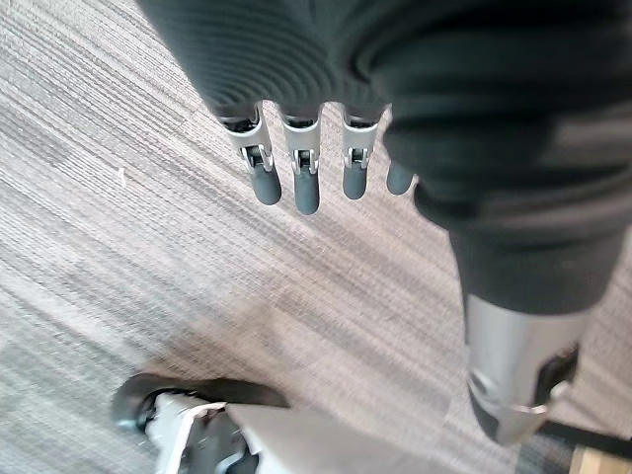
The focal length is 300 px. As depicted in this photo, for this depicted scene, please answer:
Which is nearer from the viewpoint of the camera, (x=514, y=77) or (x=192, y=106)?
(x=514, y=77)

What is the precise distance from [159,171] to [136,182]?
3.0 centimetres

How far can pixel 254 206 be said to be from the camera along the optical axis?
0.410 m

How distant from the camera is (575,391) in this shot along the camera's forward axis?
49.5 cm

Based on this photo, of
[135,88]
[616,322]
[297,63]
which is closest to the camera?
[297,63]

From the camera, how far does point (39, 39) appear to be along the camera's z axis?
1.234ft

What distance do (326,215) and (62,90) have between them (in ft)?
1.219

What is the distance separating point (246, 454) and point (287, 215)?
0.966 ft

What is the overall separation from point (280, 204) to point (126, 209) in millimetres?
190

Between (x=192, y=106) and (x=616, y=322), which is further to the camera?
(x=616, y=322)

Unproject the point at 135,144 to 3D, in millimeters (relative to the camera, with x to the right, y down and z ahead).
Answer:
(-244, -130, 384)

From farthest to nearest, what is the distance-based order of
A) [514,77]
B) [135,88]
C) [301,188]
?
1. [135,88]
2. [301,188]
3. [514,77]

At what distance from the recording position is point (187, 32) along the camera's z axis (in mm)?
62

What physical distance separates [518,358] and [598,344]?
2.216 ft

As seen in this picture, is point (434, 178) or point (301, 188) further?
point (301, 188)

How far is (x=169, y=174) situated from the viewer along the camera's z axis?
1.272ft

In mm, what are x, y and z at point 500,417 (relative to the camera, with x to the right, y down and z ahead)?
(40, 39, 67)

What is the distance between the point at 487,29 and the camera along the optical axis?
0.042m

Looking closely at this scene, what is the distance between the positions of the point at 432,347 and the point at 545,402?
1.339 feet

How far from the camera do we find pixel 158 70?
0.412 m

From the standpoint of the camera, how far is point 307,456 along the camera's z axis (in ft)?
0.438

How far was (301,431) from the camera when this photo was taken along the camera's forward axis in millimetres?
157

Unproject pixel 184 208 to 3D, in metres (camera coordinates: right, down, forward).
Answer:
(-0.181, -0.047, 0.384)
